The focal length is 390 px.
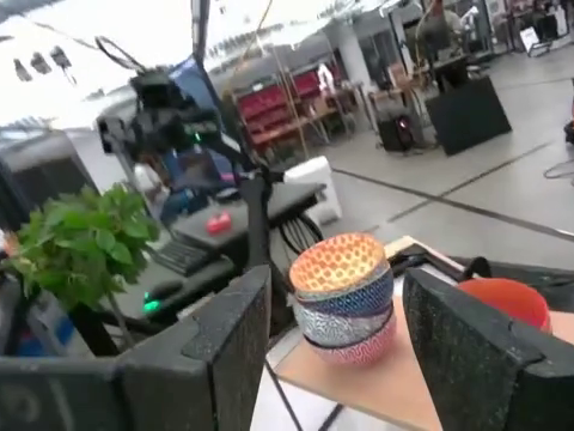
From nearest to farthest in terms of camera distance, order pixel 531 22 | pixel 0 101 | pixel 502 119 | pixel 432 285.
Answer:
pixel 432 285 < pixel 0 101 < pixel 502 119 < pixel 531 22

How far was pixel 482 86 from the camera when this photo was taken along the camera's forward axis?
3.858m

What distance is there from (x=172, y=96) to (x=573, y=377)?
26.44 inches

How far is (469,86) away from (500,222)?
1868 mm

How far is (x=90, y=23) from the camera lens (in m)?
3.503

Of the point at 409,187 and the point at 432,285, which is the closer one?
the point at 432,285

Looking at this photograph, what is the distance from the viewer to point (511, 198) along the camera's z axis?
2813mm

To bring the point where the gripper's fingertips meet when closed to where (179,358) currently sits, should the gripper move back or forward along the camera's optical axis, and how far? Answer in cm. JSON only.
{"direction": "back", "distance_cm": 4.6}

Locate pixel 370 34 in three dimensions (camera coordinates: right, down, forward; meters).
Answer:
(1.045, -2.263, 4.905)

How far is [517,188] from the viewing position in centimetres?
291.0

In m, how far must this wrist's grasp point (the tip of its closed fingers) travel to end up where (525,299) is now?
0.382

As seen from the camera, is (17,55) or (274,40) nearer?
(17,55)

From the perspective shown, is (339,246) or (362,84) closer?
(339,246)

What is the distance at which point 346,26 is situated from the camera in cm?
484.6

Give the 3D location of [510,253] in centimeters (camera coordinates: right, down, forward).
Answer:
(131.0, 22.1, 224.2)

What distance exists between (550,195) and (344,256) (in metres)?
2.718

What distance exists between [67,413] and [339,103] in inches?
207.73

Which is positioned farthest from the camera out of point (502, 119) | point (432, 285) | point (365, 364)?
point (502, 119)

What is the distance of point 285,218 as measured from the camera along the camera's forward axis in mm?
1594

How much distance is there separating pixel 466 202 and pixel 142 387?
10.843 feet

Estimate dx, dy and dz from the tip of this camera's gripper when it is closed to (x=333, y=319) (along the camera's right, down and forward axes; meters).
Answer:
(0.038, 0.102, 0.356)

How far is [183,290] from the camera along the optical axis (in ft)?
4.577

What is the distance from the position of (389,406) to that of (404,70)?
460.3cm

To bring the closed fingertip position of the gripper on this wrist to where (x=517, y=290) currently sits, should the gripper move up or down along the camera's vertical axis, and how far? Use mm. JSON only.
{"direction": "down", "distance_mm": 61}

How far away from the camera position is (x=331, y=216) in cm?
362.6

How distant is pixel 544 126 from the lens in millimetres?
3678

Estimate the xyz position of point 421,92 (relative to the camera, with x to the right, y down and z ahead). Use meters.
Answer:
(1.496, -1.358, 4.319)
